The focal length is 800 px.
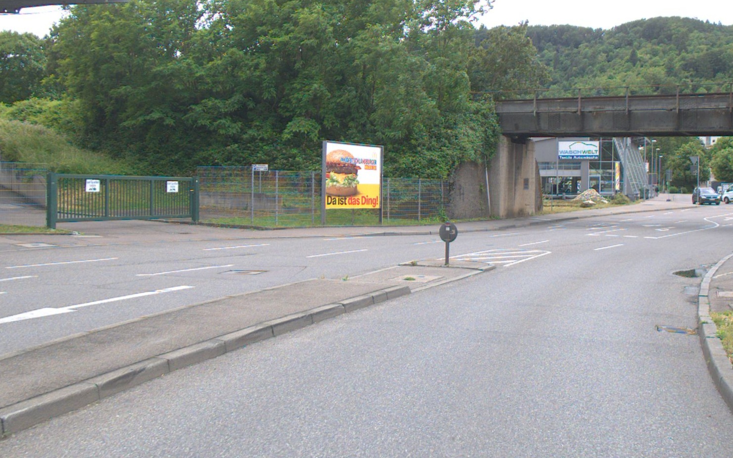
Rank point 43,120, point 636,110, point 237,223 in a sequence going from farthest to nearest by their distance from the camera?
point 43,120, point 636,110, point 237,223

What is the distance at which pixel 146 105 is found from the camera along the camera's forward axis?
153ft

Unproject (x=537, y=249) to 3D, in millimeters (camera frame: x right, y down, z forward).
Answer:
(4944, 567, 22904)

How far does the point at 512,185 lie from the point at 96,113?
26105 mm

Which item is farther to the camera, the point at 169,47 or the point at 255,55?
the point at 169,47

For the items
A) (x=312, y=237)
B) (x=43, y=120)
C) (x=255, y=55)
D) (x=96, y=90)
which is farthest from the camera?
(x=43, y=120)

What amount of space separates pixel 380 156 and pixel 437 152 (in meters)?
5.84

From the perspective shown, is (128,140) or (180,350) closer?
(180,350)

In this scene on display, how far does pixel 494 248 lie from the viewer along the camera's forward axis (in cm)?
2292

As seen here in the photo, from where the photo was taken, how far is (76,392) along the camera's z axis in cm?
580

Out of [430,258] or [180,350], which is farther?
[430,258]

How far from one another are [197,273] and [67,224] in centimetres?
1489

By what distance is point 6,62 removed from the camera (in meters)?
79.3

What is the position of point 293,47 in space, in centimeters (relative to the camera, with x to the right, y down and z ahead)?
(-365, -867, 4003)

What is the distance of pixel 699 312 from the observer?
1148cm

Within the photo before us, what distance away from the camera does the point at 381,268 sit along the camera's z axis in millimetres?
17158

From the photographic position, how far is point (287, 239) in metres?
26.6

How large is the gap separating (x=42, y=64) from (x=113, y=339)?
78616 millimetres

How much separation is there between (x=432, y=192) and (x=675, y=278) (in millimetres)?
23615

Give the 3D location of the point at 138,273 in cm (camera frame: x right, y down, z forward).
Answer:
(-435, 81, 1552)

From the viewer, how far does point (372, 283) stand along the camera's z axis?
1304 centimetres

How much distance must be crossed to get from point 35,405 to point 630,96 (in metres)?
38.6

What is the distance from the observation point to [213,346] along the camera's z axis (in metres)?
7.69
